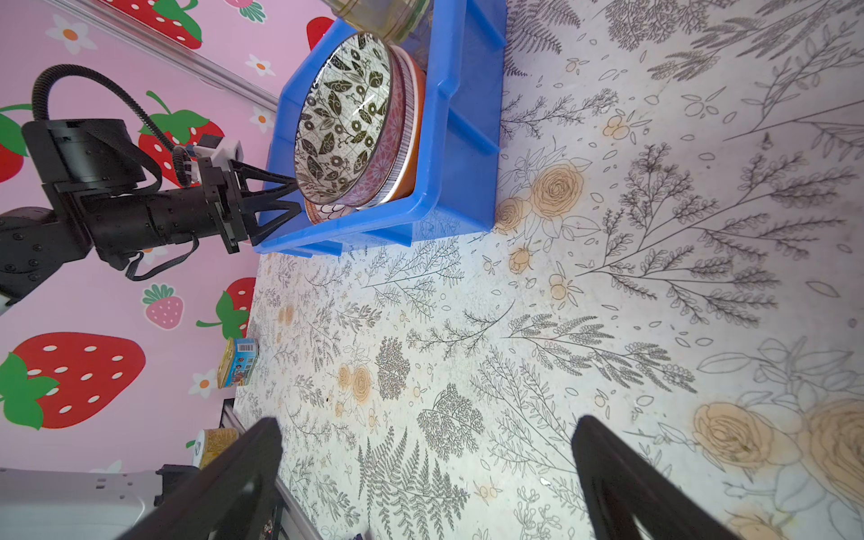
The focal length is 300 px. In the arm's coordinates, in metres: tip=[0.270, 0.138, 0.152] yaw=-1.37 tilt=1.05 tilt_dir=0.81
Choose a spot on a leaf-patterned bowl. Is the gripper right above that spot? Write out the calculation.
Leaf-patterned bowl: at (352, 115)
Going straight down, the gripper lands at: (583, 401)
Gap right in the image ≈ -0.124 m
Gap up in the image ≈ 0.221 m
Image right, in the arm's axes = (cos(yaw), sin(yaw)) = (cos(-1.37), sin(-1.37)) = (0.199, -0.980)
Image up, in the arm's axes = (-sin(yaw), cos(yaw)) = (0.980, 0.199)
Move = gap right · image right + gap up · image up = -0.124 · (0.199, -0.980) + 0.221 · (0.980, 0.199) = (0.192, 0.165) m
New position = tip + move = (0.270, 0.138) + (0.192, 0.165) = (0.462, 0.303) m
Distance to move = √(0.192² + 0.165²) = 0.253 m
Lined up (within 0.02 m)? 0.253 ≥ 0.02, so no
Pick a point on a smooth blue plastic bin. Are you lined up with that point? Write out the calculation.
Smooth blue plastic bin: at (448, 207)
Going straight down, the gripper lands at: (583, 401)
Gap right in the image ≈ -0.048 m
Gap up in the image ≈ 0.121 m
Image right, in the arm's axes = (cos(yaw), sin(yaw)) = (cos(-1.37), sin(-1.37)) = (0.199, -0.980)
Image up, in the arm's axes = (-sin(yaw), cos(yaw)) = (0.980, 0.199)
Move = gap right · image right + gap up · image up = -0.048 · (0.199, -0.980) + 0.121 · (0.980, 0.199) = (0.109, 0.071) m
New position = tip + move = (0.270, 0.138) + (0.109, 0.071) = (0.379, 0.209) m
Distance to move = √(0.109² + 0.071²) = 0.130 m
Lined up (within 0.02 m)? 0.130 ≥ 0.02, so no
